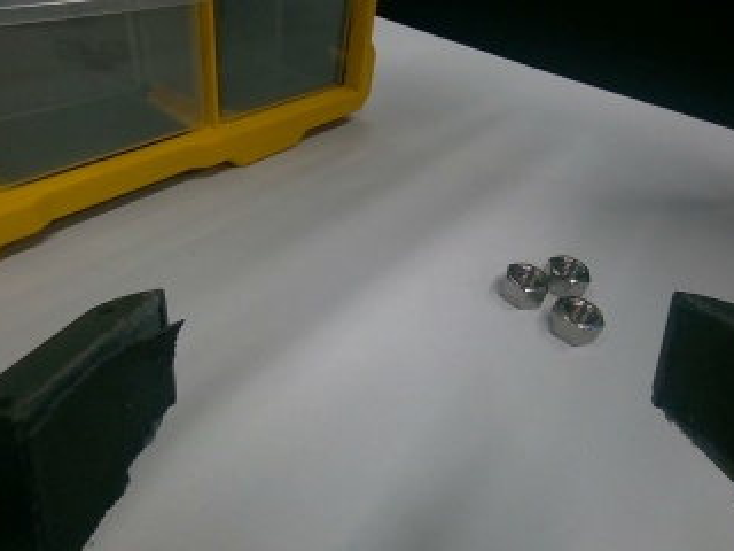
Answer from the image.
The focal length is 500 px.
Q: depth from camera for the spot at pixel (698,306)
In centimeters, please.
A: Approx. 8.1 cm
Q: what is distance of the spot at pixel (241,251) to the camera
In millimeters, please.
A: Approx. 246 mm
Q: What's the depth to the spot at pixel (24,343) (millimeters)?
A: Approx. 188 mm
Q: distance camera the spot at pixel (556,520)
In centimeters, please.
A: Approx. 16.6 cm
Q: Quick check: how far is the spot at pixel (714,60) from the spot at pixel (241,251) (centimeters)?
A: Approx. 113.1 cm
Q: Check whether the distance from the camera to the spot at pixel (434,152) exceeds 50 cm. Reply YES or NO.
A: NO
